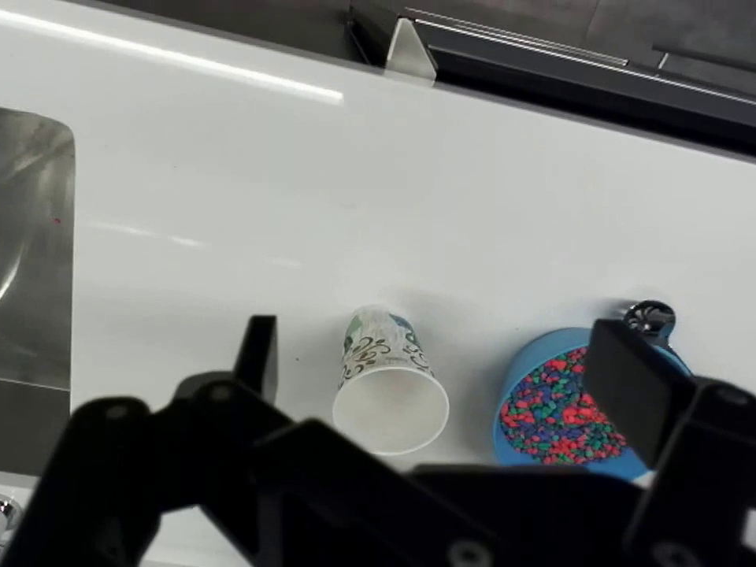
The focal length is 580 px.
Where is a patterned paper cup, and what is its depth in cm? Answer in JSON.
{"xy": [393, 409], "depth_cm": 47.9}
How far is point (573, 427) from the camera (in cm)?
52.5
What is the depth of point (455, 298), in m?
0.519
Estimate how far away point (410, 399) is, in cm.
46.9
